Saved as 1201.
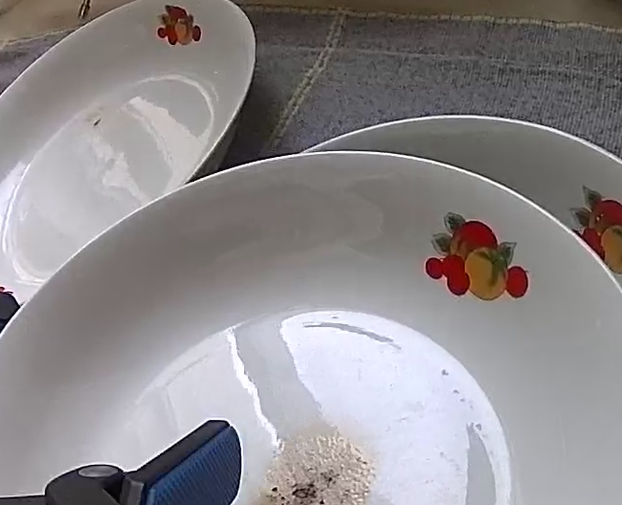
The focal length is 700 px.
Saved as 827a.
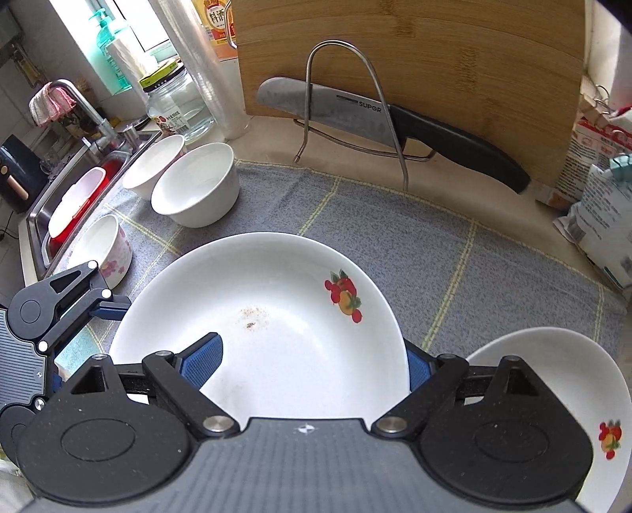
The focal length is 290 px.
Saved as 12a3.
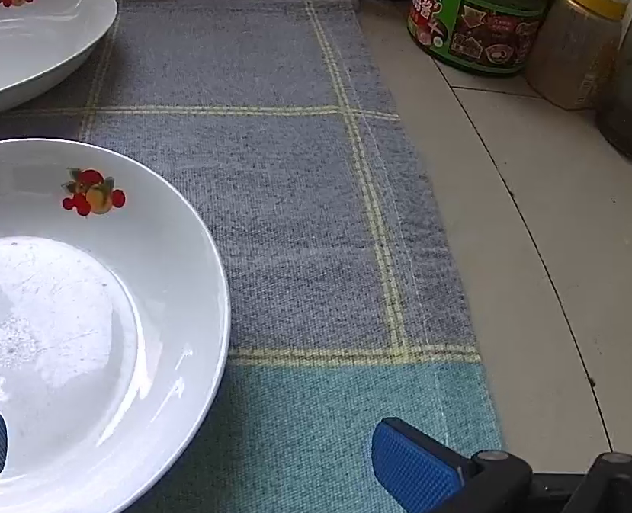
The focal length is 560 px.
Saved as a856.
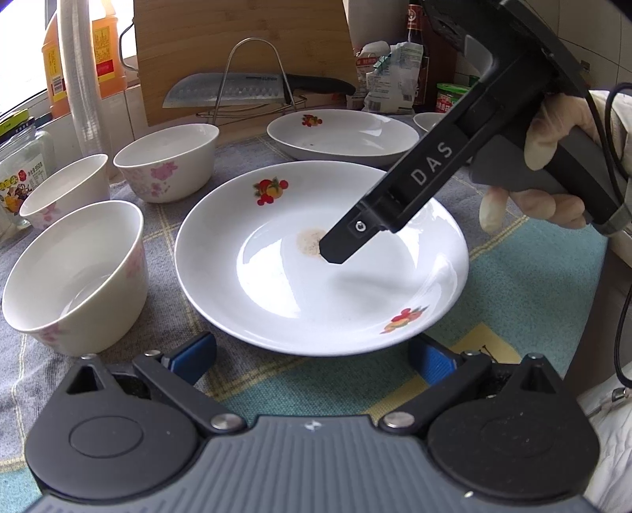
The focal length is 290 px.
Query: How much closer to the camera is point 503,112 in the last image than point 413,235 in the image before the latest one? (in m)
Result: 0.171
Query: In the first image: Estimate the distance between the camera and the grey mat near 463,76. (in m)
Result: 0.265
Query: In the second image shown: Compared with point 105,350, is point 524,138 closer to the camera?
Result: yes
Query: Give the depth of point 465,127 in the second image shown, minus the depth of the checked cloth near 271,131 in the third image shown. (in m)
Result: -0.104
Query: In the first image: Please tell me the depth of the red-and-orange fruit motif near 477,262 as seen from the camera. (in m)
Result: 0.151
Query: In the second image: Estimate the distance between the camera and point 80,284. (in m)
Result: 0.158
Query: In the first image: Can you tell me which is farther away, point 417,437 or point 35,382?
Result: point 35,382
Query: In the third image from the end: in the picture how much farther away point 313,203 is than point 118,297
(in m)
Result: 0.126
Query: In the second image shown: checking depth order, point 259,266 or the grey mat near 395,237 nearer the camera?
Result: point 259,266
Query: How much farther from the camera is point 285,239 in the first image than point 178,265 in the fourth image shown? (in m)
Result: 0.032
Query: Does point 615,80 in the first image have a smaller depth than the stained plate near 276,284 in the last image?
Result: no
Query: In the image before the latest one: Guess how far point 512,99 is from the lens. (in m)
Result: 0.370
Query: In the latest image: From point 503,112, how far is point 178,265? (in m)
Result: 0.173
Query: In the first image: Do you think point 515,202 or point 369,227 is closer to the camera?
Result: point 515,202
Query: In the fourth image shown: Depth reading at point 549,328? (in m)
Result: 0.150
